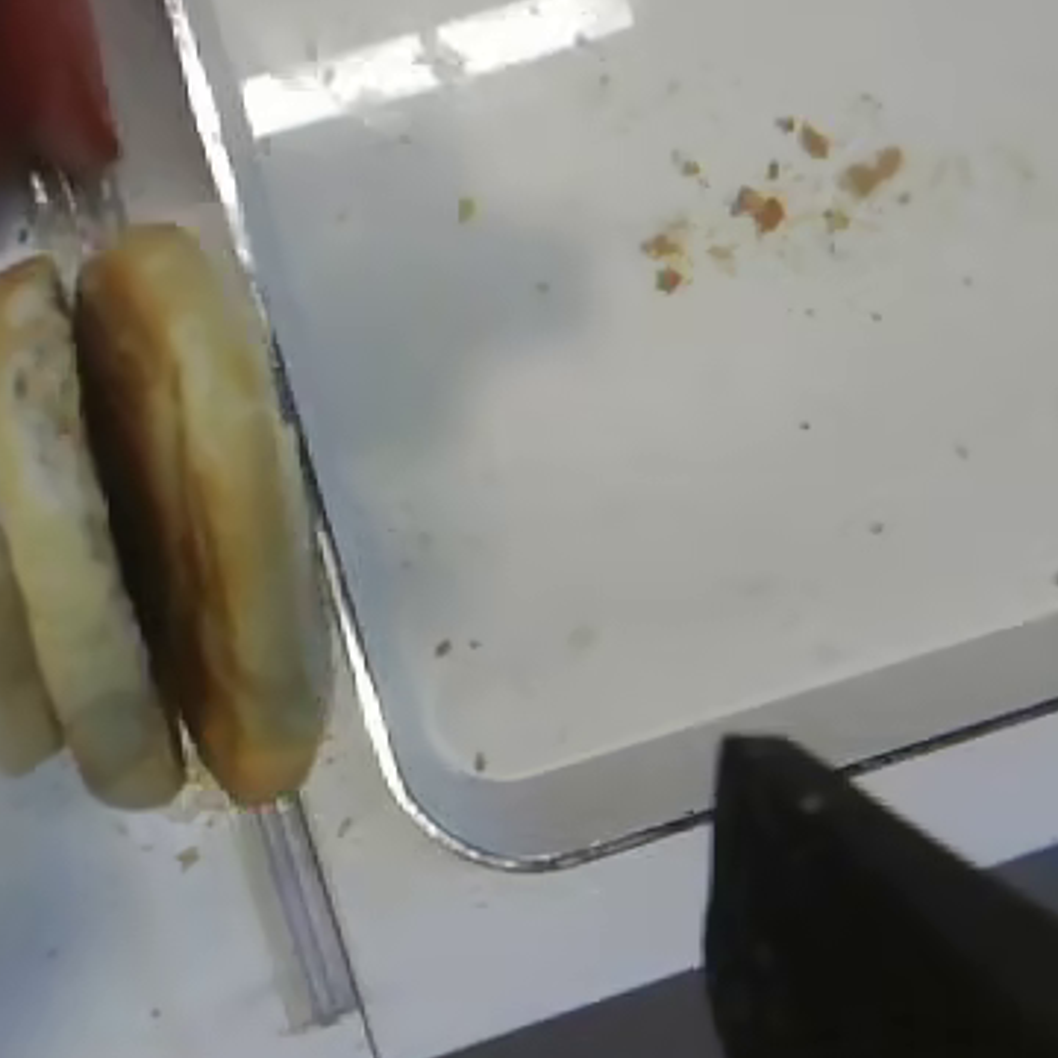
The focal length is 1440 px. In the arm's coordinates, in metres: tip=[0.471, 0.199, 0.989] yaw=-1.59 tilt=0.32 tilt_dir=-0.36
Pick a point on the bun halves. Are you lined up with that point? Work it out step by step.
Bun halves: at (160, 551)
Spot straight below the gripper: (267, 683)
Offset right in the picture ≈ -0.013 m
Offset up in the picture ≈ 0.016 m
Picture right, in the arm's axes = (cos(yaw), sin(yaw)) = (cos(-1.59), sin(-1.59)) = (-0.019, -1.000)
Picture up, in the arm's axes = (-sin(yaw), cos(yaw)) = (1.000, -0.019)
Move = offset right × picture right + offset up × picture up = -0.013 × (-0.019, -1.000) + 0.016 × (1.000, -0.019) = (0.016, 0.013) m
Target = tip + move = (0.471, 0.199) + (0.016, 0.013) = (0.487, 0.212) m
Length of the move = √(0.016² + 0.013²) = 0.021 m
Lined up (within 0.02 m)? 0.021 ≥ 0.02, so no
